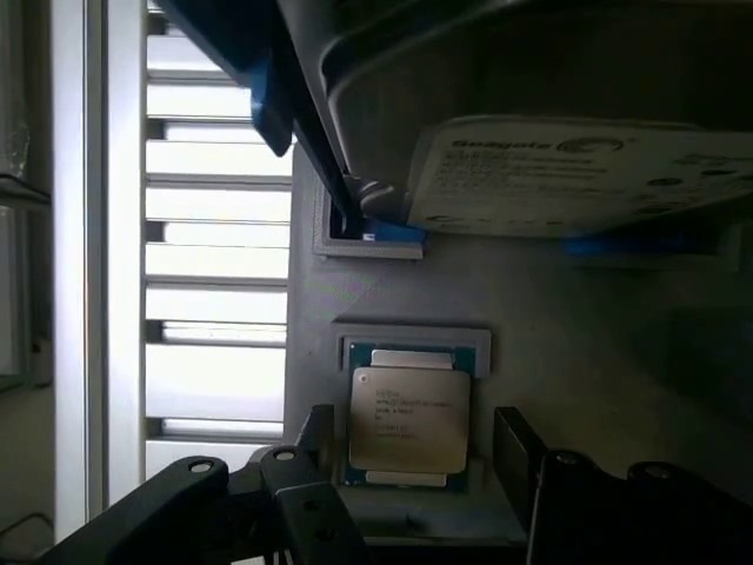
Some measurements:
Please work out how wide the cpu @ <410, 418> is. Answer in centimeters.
4.3 centimeters
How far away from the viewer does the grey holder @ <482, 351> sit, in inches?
6.5 inches
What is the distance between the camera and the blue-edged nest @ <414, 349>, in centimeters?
16.6 centimeters
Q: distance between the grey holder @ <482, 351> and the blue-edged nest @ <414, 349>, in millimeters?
24 millimeters
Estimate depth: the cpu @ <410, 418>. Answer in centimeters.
16.2 centimeters
